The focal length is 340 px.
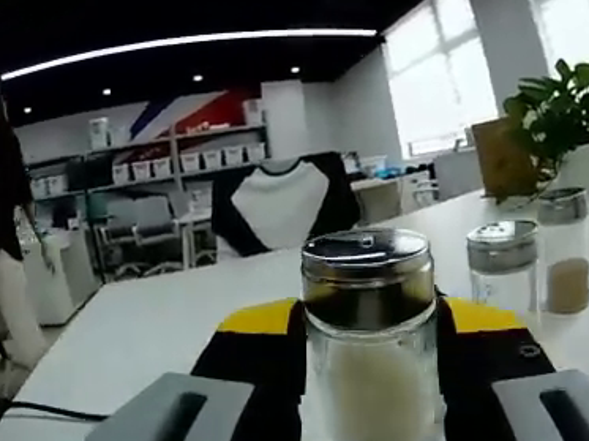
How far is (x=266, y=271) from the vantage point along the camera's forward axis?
2.398ft

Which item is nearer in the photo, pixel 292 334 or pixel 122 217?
pixel 292 334

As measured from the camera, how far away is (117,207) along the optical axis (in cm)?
435.3

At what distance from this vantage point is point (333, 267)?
9.8 centimetres

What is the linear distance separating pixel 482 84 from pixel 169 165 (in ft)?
13.674

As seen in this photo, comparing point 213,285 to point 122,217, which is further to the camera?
point 122,217

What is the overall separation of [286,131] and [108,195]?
2.982 meters

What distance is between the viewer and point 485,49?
2.314 meters

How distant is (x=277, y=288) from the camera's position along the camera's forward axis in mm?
595

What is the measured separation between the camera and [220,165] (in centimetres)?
469.5

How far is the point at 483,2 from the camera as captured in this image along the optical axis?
83.72 inches

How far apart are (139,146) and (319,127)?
2.901 m

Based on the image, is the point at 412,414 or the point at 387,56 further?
the point at 387,56

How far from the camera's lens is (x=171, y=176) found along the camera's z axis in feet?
15.009

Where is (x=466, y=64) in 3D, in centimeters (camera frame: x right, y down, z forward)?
(164.3, -150.2, 264.5)

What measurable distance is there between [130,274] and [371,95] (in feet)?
13.835

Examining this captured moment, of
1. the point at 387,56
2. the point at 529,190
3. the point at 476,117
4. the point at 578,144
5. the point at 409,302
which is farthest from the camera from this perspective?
the point at 387,56

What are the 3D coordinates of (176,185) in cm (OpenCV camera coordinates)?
(-175.4, -43.4, 465.7)

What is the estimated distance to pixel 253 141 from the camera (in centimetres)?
493.2

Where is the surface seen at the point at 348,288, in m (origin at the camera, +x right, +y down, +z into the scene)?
(0.015, 0.020, 0.096)

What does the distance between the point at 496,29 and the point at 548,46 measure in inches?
22.06

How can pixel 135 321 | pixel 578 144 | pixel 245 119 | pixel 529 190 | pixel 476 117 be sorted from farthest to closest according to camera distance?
pixel 245 119 > pixel 476 117 > pixel 529 190 > pixel 578 144 > pixel 135 321

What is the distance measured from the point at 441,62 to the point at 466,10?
67.3 cm
